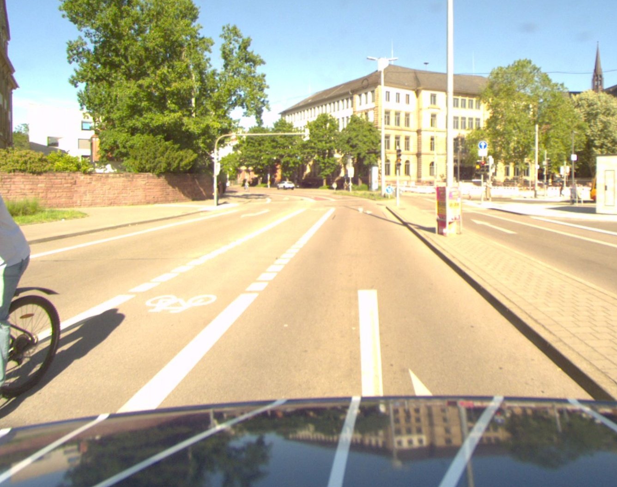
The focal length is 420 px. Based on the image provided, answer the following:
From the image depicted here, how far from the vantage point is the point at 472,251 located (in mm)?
8675

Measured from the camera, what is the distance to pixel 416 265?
8310 millimetres

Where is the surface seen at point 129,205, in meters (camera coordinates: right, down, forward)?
(-12.06, -2.74, 30.41)

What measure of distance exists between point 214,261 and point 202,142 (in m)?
27.3

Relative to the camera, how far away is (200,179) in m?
37.7

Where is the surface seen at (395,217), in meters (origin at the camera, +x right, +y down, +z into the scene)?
(3.97, -1.18, 18.55)

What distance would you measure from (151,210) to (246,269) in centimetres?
1920

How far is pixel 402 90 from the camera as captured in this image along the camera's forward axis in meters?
74.4

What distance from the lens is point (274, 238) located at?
13.5 meters

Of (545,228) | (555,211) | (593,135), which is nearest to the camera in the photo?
(545,228)

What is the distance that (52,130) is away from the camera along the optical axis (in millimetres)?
79183

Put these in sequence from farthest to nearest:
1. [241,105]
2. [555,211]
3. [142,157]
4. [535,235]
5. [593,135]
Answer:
1. [593,135]
2. [241,105]
3. [142,157]
4. [555,211]
5. [535,235]

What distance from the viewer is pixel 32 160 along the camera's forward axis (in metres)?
25.5

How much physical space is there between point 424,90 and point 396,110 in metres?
6.72

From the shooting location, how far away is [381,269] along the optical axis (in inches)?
318

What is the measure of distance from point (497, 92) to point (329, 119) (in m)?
30.3

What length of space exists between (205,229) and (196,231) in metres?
0.58

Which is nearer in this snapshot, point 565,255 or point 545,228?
point 565,255

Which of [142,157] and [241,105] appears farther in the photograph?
[241,105]

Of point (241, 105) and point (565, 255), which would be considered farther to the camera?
point (241, 105)

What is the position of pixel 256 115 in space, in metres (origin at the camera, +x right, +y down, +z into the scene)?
(-4.20, -10.61, 34.36)

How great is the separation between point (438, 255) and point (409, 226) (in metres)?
5.36

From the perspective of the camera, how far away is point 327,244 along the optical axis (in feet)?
38.5
